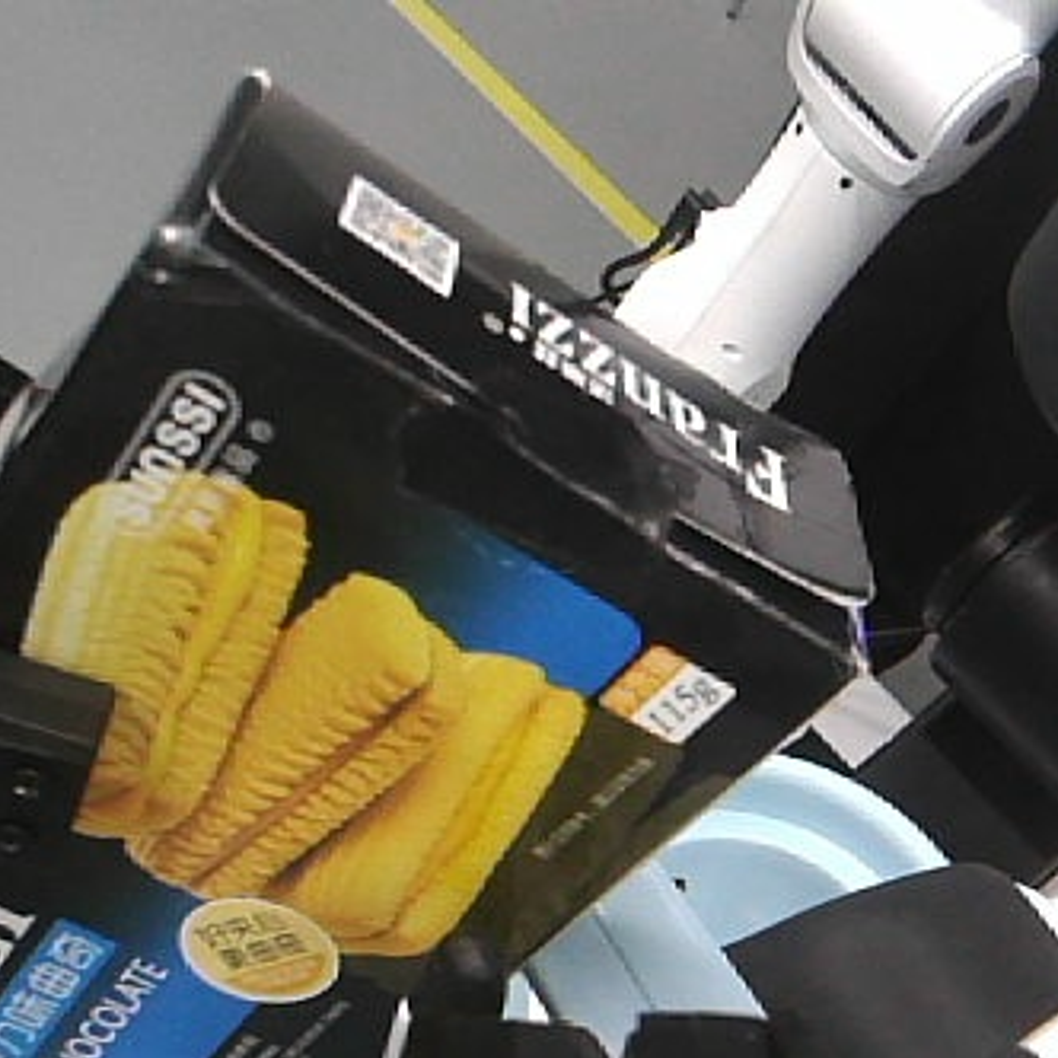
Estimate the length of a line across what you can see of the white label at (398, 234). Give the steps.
True span ≈ 1.4 cm
Edges: (344, 199), (453, 270)
Apparent span = sqrt((453 - 344)^2 + (270 - 199)^2) = 130 px
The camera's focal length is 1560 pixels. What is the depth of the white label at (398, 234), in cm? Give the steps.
Distance = focal length * true span / apparent span = 1560 * 1.4 / 130 = 16.8 cm
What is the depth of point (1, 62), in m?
1.744
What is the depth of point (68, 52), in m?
1.811
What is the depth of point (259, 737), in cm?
18.6
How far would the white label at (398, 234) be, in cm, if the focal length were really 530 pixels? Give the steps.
Distance = focal length * true span / apparent span = 530 * 1.4 / 130 = 5.7 cm
